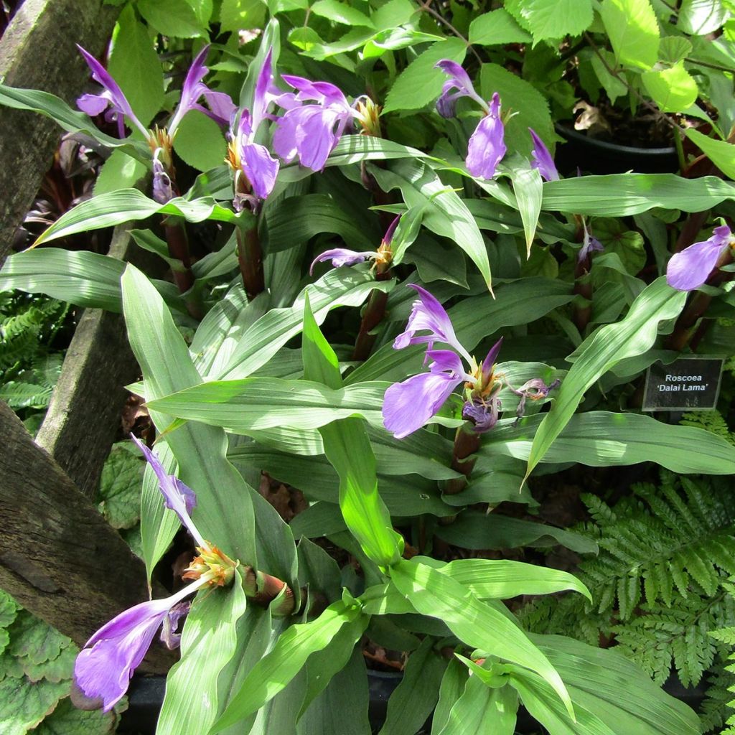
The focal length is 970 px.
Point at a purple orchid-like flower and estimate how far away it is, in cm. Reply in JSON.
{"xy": [146, 616], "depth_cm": 53.8}
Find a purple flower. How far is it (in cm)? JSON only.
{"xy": [448, 376], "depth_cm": 58.9}
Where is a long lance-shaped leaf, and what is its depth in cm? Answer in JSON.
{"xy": [192, 437], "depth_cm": 62.2}
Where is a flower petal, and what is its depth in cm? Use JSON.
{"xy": [174, 493], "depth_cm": 55.4}
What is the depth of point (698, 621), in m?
0.80
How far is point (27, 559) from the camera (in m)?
0.68
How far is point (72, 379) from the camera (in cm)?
79.3
